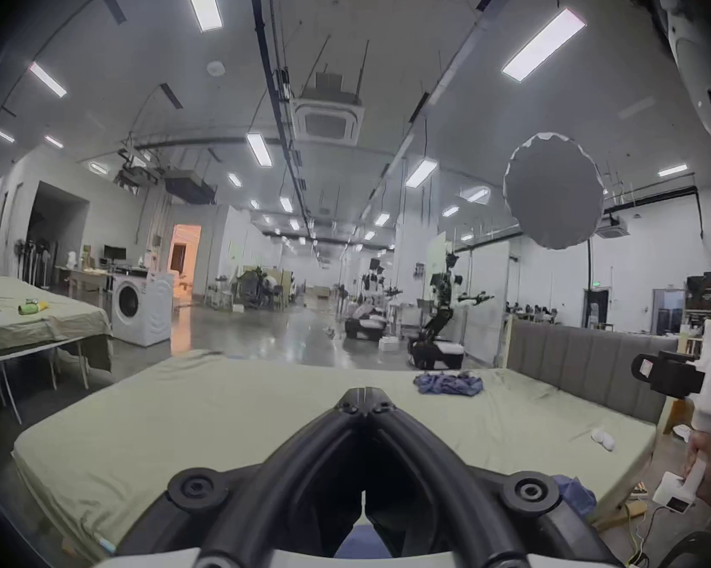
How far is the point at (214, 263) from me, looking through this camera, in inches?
About 255.6 in from the camera.
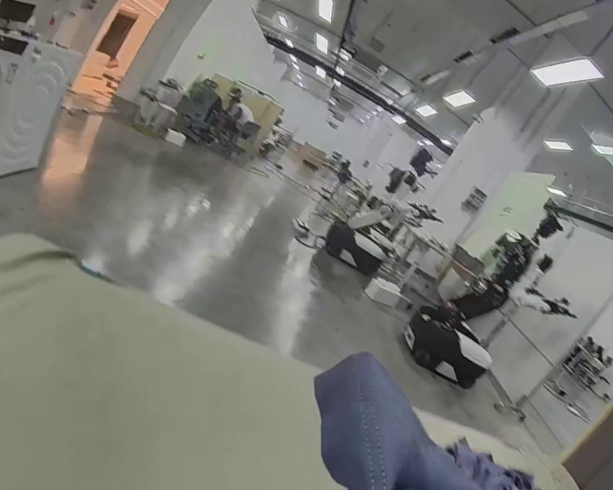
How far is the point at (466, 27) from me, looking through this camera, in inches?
About 257.7 in from the camera.
